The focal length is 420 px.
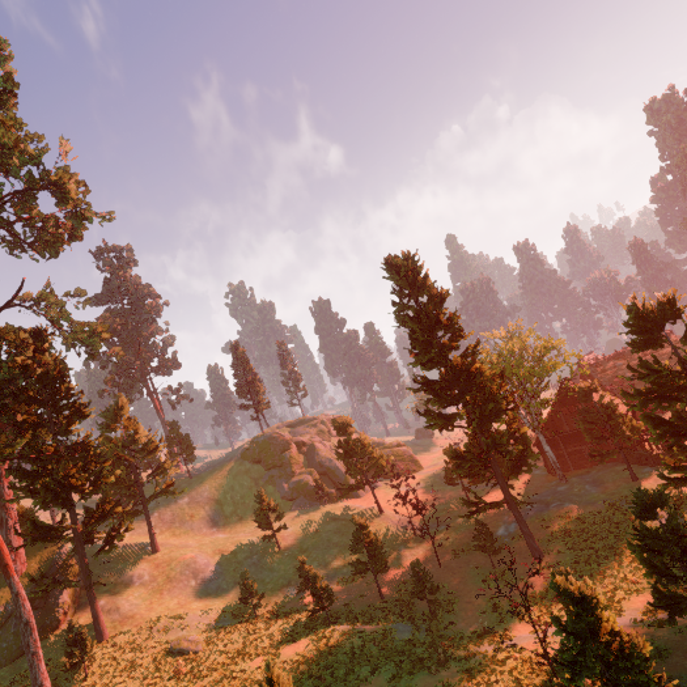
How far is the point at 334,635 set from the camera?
986 inches

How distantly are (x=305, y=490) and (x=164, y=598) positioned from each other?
21853mm

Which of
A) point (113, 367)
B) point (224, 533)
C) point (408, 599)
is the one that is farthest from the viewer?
point (113, 367)

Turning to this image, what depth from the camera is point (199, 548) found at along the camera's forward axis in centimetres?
4146

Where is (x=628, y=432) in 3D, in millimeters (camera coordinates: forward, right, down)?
(32937, 22032, 7026)

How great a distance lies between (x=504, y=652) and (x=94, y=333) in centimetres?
4173

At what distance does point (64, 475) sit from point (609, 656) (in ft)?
106

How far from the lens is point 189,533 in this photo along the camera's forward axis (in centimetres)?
4749

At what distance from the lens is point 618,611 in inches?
847

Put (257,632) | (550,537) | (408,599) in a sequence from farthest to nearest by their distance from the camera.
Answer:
(550,537), (408,599), (257,632)

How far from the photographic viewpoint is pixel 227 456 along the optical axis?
204ft

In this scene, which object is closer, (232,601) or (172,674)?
(172,674)

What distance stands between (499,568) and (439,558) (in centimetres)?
567

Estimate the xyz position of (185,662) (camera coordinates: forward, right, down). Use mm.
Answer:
(24633, -9891, 19961)

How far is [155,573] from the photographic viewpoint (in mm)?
37113

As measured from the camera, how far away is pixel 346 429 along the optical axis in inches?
1757

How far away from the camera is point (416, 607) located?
28262 mm

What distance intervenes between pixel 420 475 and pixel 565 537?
28.3m

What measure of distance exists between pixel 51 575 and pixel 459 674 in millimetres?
31526

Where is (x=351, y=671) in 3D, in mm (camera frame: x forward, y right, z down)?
(21221, 395, 17444)

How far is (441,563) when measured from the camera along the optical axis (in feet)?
111

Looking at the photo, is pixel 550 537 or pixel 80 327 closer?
pixel 550 537
